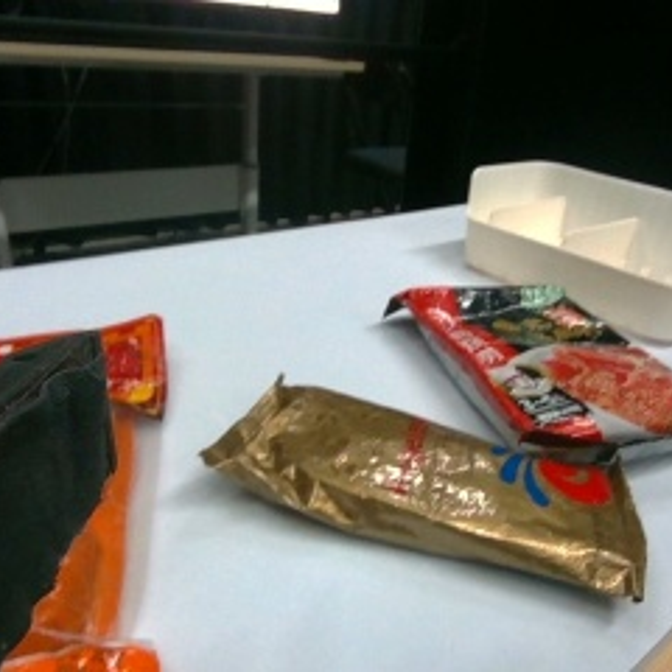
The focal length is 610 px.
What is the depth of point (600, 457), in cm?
30.6
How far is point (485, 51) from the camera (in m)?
1.564
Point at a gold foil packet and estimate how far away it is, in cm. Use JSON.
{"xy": [390, 477], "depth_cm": 27.0}
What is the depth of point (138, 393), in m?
0.337
